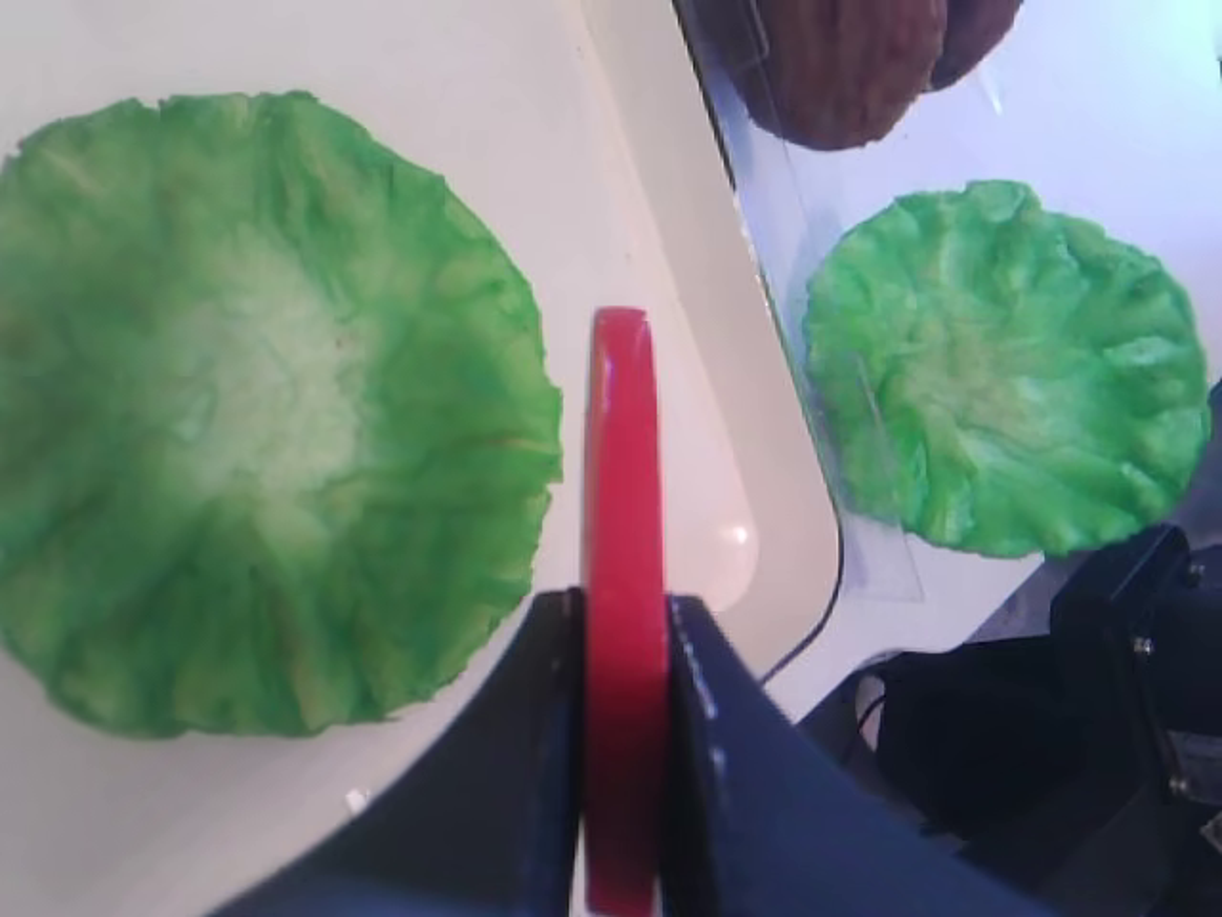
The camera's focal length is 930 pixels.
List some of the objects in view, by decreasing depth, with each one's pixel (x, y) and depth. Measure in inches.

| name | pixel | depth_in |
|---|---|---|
| green lettuce leaf | [991, 371] | 11.4 |
| white tray | [579, 132] | 9.9 |
| brown toy food | [831, 73] | 9.4 |
| green lettuce leaf | [281, 451] | 6.8 |

